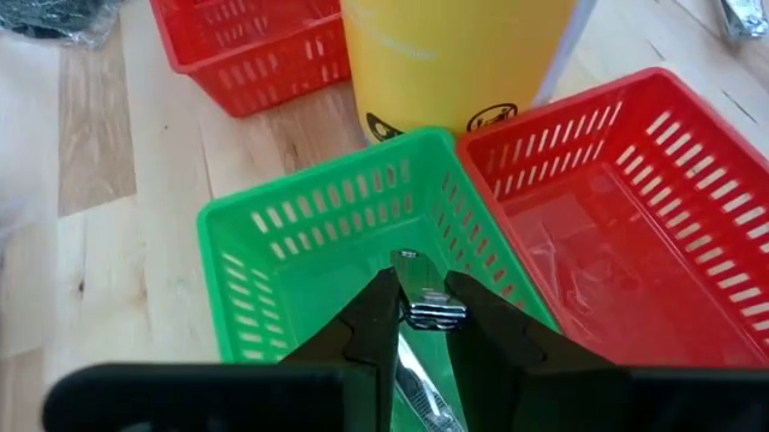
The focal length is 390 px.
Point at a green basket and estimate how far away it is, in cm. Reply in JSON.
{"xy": [300, 235], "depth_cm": 19.1}
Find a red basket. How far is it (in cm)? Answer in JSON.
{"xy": [260, 48], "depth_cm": 20.4}
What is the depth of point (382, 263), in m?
0.204
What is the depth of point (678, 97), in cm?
17.8
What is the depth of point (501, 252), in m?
0.151
